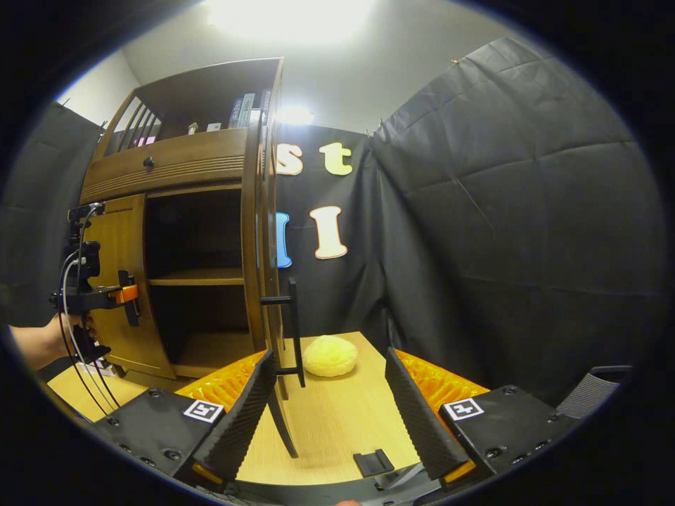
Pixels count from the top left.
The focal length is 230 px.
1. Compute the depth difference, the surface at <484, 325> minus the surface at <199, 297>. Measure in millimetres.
-146
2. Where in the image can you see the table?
<335, 422>
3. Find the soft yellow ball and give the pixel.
<330, 355>
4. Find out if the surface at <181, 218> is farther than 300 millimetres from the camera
Yes
